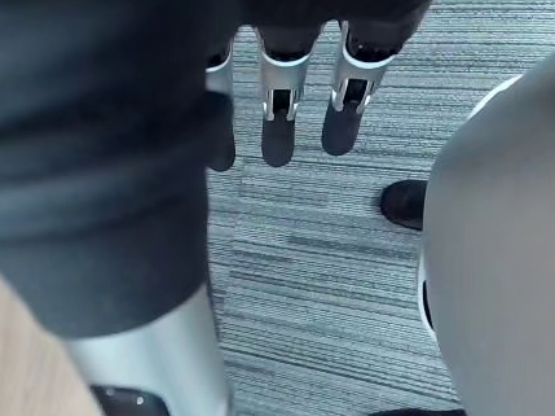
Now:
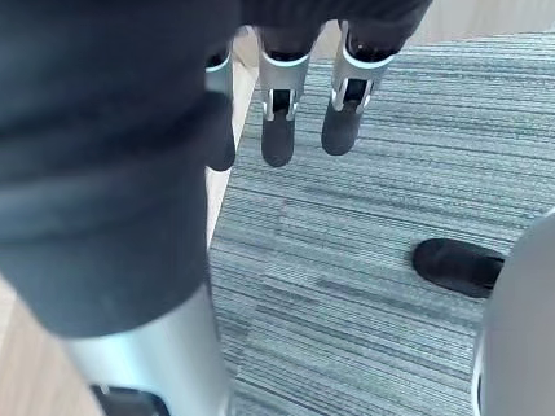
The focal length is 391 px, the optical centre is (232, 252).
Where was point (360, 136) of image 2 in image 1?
[314, 83]
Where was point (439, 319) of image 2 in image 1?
[410, 260]
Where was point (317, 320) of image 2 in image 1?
[292, 278]
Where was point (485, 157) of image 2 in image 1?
[440, 93]
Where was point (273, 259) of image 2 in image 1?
[241, 223]
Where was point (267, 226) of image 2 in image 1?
[230, 188]
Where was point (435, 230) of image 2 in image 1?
[398, 172]
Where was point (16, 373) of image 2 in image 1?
out of view
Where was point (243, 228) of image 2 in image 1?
hidden
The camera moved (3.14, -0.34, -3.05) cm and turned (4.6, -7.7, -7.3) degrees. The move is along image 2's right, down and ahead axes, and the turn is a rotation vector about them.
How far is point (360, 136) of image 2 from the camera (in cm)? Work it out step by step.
Same point in image 1: (314, 83)
Lens distortion: small
Corrected for the turn = (314, 83) rotated by (-4.6, 7.7, 7.3) degrees = (387, 128)
Shift in x = 387 - 360 = 27 px
Pixels from centre = 387 - 232 = 155 px
Depth = (focal length · move right - pixels from centre · move ahead) / shift = (391 · 3.14 - 155 · (-3.05)) / 27 = (1227.74 - (-472.75)) / 27 = 1700.49 / 27 = 63.0 cm
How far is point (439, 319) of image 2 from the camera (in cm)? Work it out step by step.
Same point in image 1: (410, 260)
Lens distortion: small
Corrected for the turn = (410, 260) rotated by (-4.6, 7.7, 7.3) degrees = (475, 321)
Shift in x = 475 - 439 = 36 px
Pixels from centre = 475 - 232 = 243 px
Depth = (focal length · move right - pixels from centre · move ahead) / shift = (391 · 3.14 - 243 · (-3.05)) / 36 = (1227.74 - (-741.15)) / 36 = 1968.89 / 36 = 54.7 cm
